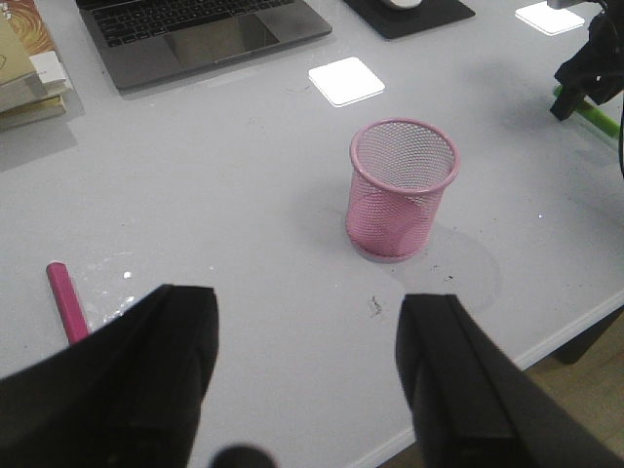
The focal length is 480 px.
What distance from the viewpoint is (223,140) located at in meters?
0.538

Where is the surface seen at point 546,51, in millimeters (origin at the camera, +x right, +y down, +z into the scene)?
(321, -222, 663)

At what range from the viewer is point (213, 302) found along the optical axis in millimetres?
109

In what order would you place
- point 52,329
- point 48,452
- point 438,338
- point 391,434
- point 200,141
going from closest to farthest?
1. point 48,452
2. point 438,338
3. point 391,434
4. point 52,329
5. point 200,141

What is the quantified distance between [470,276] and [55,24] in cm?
64.6

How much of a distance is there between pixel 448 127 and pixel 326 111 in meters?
0.145

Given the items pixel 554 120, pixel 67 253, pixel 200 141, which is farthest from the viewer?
pixel 554 120

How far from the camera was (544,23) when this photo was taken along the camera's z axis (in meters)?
0.707

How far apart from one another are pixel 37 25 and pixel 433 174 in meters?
0.532

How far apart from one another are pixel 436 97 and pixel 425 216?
25.1 cm

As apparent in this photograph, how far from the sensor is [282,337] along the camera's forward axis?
1.284ft

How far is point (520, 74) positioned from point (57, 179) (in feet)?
1.864

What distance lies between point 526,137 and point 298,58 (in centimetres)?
30.3

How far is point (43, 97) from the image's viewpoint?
1.787 ft

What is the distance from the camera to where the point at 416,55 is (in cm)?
65.2

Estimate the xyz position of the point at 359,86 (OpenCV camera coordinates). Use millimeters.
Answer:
(59, -159, 606)

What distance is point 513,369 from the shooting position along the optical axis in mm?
85

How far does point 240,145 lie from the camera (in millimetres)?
534

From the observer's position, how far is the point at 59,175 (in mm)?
499

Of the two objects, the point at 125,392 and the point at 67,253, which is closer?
the point at 125,392

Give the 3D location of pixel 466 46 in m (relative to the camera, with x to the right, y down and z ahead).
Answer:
(0.213, -0.230, 0.668)

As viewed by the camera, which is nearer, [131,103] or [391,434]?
[391,434]

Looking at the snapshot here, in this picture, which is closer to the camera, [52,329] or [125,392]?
[125,392]
